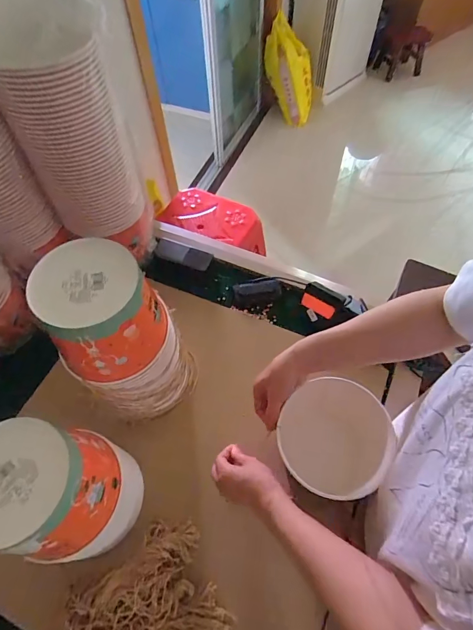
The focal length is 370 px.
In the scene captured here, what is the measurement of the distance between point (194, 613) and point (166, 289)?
555mm

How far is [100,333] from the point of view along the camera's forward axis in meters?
0.426

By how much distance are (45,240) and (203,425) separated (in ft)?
1.475

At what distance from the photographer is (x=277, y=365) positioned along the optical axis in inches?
20.91

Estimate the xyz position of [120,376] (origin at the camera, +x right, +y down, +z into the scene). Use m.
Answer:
(-0.158, 0.083, 0.504)

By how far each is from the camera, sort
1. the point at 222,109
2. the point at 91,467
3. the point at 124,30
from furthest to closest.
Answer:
the point at 222,109 > the point at 124,30 > the point at 91,467

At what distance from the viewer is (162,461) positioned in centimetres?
62.9

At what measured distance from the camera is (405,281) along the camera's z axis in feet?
4.432

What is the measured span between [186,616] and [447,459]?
42.1 cm

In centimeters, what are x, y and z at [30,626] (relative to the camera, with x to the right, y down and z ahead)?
(-28.6, 43.4, 51.7)

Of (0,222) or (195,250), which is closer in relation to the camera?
(0,222)

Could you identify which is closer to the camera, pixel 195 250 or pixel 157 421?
pixel 157 421

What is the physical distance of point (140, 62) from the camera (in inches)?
47.01

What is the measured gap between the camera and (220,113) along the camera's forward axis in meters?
2.257

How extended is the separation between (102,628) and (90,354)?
355 millimetres

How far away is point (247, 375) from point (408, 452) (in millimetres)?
336

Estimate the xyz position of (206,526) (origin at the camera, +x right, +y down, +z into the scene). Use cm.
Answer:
(-4.7, 33.4, 58.6)

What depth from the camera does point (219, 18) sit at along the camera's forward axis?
1.729 meters

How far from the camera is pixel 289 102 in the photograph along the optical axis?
2.383 meters

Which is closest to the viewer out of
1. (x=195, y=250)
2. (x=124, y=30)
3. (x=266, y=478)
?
(x=266, y=478)

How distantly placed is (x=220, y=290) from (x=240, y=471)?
0.387 meters

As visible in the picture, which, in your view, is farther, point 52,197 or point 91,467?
point 52,197

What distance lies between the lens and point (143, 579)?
1.666ft
